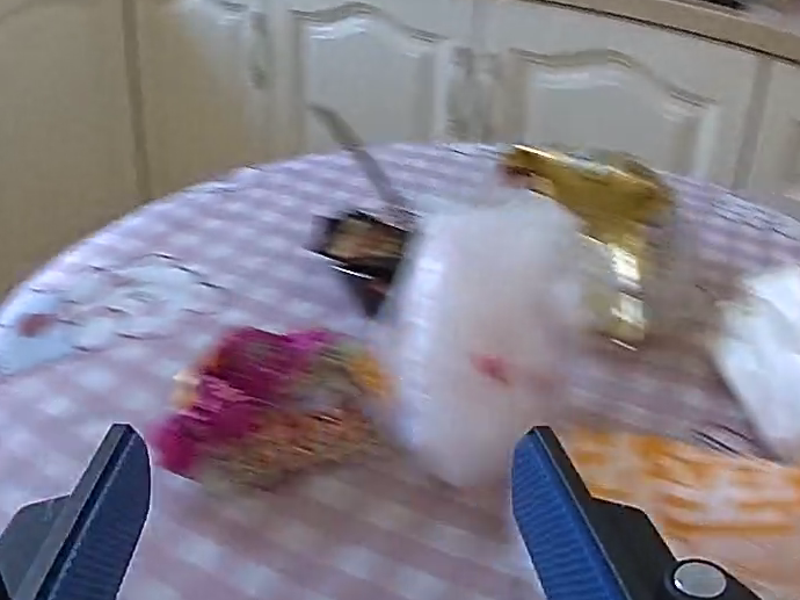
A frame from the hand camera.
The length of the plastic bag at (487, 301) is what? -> approx. 102 millimetres
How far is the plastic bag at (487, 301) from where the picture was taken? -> approx. 249 millimetres
